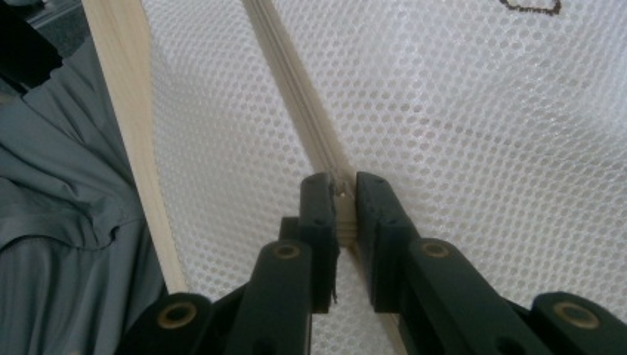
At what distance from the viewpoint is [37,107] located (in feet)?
0.84

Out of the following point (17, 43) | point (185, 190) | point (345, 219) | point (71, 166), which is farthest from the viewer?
point (17, 43)

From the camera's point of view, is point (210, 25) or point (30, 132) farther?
point (30, 132)

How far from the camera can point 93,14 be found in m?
0.20

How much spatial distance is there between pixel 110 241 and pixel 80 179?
0.05m

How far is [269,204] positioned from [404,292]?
2.54 inches

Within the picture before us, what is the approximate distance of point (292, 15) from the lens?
147 mm

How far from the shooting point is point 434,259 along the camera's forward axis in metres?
0.07

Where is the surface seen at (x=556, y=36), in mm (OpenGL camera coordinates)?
(96, 56, -125)

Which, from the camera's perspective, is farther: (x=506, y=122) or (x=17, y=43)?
(x=17, y=43)

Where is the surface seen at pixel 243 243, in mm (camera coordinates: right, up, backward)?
(-28, -26, -129)

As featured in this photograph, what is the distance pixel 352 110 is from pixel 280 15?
6.2 cm

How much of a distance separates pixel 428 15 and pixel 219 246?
0.13 m

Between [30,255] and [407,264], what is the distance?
24.3 centimetres

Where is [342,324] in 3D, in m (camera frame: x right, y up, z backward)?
(0.009, -0.046, -0.100)

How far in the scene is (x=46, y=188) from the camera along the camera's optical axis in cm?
23.3

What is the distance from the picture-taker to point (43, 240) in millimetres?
209

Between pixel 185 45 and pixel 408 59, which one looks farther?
pixel 185 45

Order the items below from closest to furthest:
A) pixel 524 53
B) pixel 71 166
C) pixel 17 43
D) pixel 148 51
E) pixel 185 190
pixel 524 53, pixel 185 190, pixel 148 51, pixel 71 166, pixel 17 43

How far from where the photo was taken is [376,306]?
0.253ft

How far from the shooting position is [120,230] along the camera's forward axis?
22.2cm

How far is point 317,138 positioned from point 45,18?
1.41m

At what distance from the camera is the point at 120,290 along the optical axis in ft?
0.69
